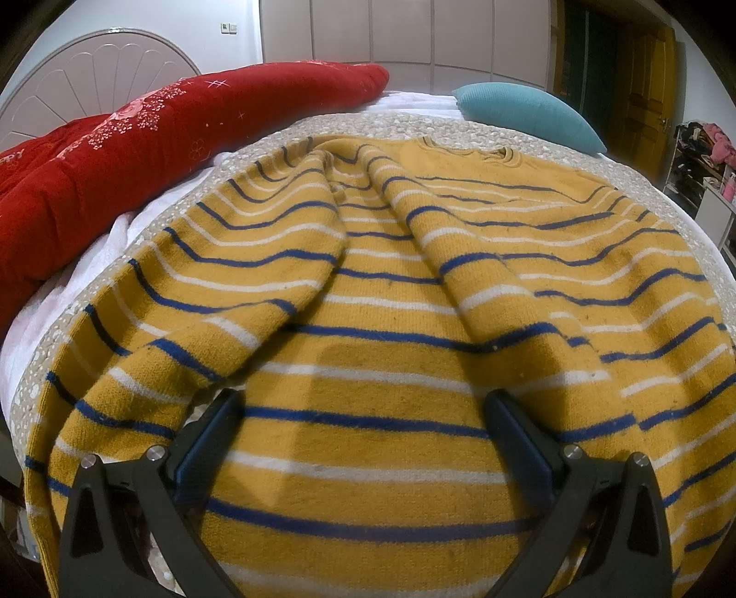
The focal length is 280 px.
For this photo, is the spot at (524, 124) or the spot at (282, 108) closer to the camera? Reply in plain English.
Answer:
For the spot at (524, 124) versus the spot at (282, 108), closer to the camera is the spot at (282, 108).
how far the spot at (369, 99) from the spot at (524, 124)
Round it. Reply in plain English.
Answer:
The spot at (524, 124) lies at a distance from the spot at (369, 99) of about 47 centimeters.
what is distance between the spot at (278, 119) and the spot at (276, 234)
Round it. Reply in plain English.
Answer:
The spot at (276, 234) lies at a distance from the spot at (278, 119) of about 40 centimeters.
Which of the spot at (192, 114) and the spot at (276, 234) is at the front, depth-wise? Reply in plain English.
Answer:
In this photo, of the spot at (192, 114) and the spot at (276, 234), the one closer to the camera is the spot at (276, 234).
